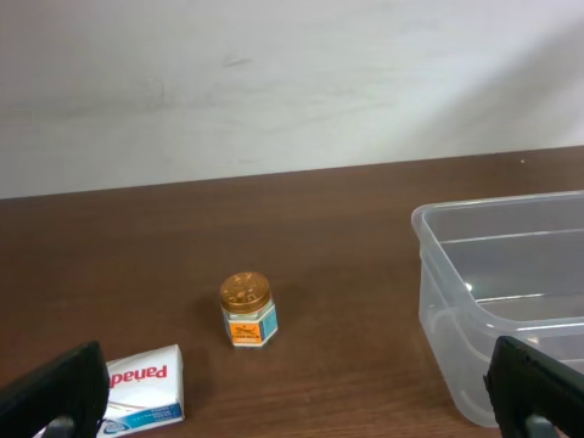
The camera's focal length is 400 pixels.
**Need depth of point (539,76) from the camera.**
22.6 inches

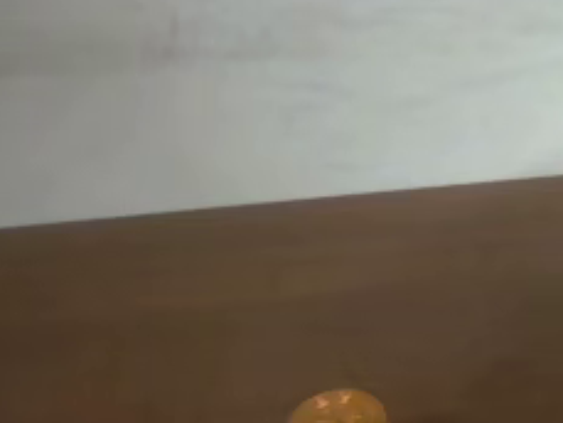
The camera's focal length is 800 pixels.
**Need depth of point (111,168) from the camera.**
25.5 inches

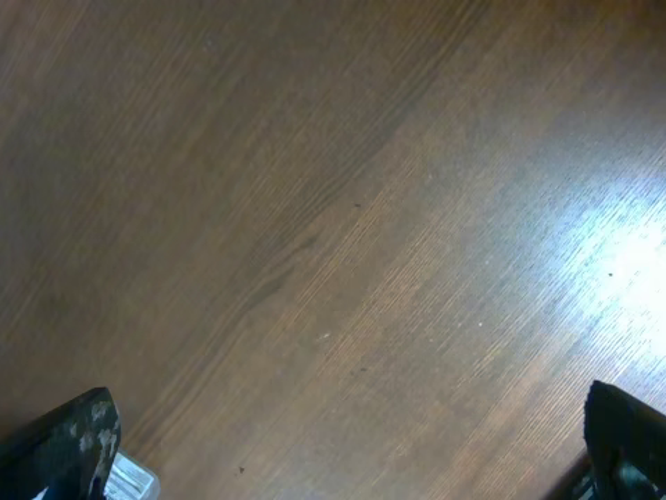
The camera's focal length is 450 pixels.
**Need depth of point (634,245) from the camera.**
15.1 inches

